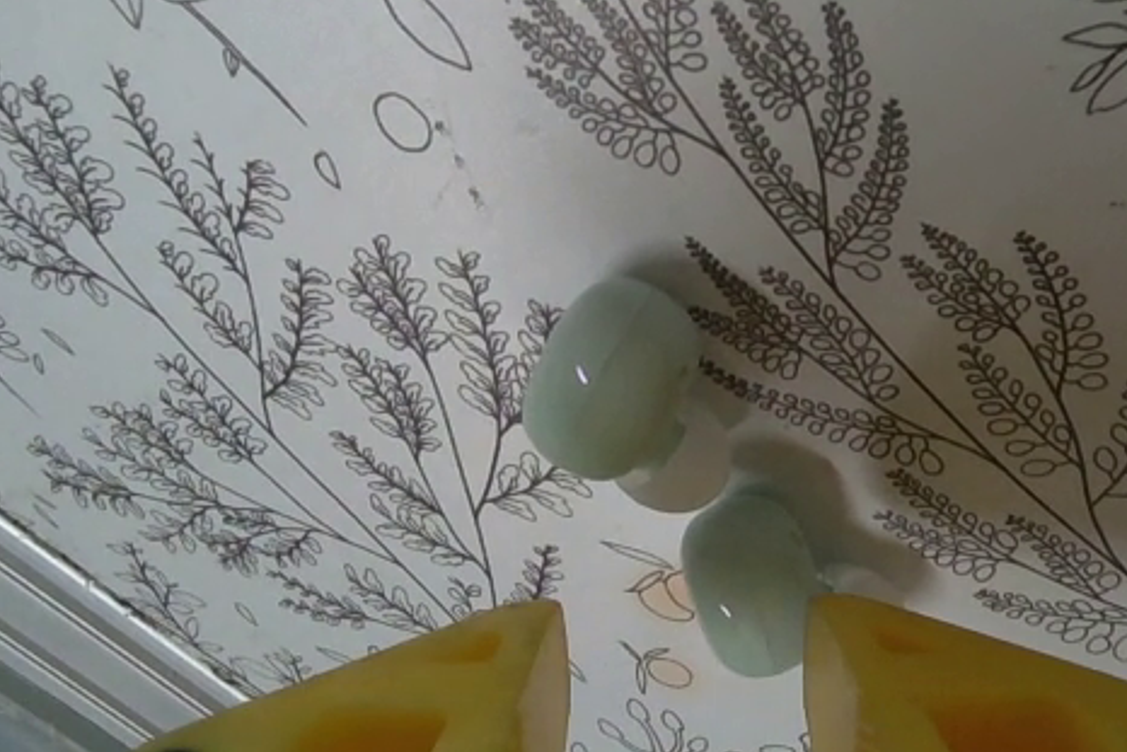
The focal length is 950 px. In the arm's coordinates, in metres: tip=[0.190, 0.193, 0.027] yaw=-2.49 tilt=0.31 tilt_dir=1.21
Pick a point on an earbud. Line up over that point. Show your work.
Earbud: at (610, 414)
Going straight down, the gripper lands at: (710, 560)
Error right in the picture ≈ -0.009 m
Error up in the picture ≈ 0.023 m
Picture right, in the arm's axes = (cos(yaw), sin(yaw)) = (cos(-2.49), sin(-2.49)) = (-0.795, -0.606)
Picture up, in the arm's axes = (-sin(yaw), cos(yaw)) = (0.606, -0.795)
Move = error right × picture right + error up × picture up = -0.009 × (-0.795, -0.606) + 0.023 × (0.606, -0.795) = (0.021, -0.013) m
New position = tip + move = (0.190, 0.193) + (0.021, -0.013) = (0.211, 0.180) m
Distance to move = √(0.021² + (-0.013)²) = 0.025 m
Lined up before the move (within 0.02 m)? 0.025 ≥ 0.02, so no
